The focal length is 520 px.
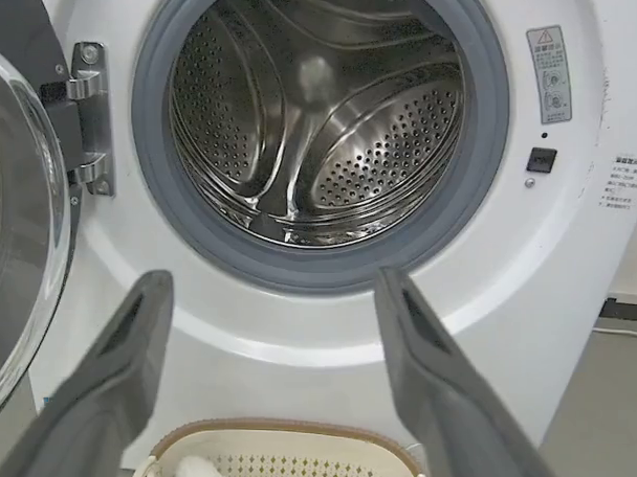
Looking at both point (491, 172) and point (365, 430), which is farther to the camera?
point (365, 430)

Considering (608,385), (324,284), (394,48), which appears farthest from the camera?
(608,385)

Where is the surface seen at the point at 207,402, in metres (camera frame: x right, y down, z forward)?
(-0.130, 0.192, 0.582)

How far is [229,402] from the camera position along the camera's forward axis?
58.0 centimetres

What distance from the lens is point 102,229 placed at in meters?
0.507

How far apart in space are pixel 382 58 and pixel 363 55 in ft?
0.099

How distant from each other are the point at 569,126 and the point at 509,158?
5.5 cm

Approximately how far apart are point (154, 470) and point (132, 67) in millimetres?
400

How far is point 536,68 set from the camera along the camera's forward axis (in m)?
0.441

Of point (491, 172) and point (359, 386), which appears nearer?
point (491, 172)

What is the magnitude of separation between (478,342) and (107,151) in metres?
0.416

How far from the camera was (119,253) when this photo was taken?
51.8 centimetres

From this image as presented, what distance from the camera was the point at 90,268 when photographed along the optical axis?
0.506 metres

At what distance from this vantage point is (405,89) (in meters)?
0.797

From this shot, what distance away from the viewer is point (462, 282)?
1.732 ft

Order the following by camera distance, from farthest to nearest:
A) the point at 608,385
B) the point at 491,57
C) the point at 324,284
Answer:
the point at 608,385
the point at 324,284
the point at 491,57

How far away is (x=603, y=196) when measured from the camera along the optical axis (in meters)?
0.468

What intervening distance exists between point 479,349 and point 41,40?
488 millimetres

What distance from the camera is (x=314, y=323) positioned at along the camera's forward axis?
0.553 metres

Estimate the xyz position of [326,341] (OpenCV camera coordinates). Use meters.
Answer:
(0.006, 0.115, 0.560)

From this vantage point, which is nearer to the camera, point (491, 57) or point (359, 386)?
point (491, 57)

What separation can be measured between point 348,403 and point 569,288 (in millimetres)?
261

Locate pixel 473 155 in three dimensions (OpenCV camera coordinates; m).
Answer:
(0.138, -0.075, 0.474)
